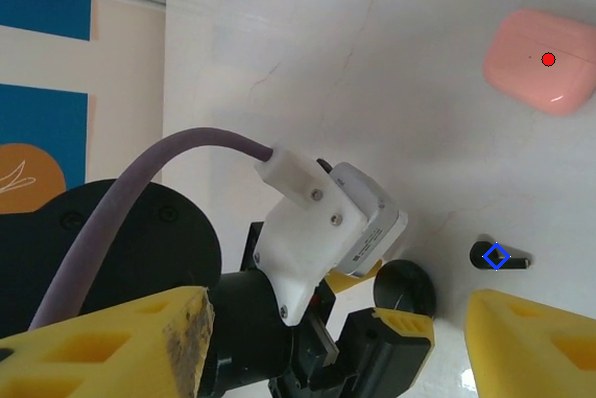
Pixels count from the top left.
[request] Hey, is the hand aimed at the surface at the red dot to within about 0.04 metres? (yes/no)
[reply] No.
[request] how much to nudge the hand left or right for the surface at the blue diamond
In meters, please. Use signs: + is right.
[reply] 0.092
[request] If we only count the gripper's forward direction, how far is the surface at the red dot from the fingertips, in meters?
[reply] 0.131
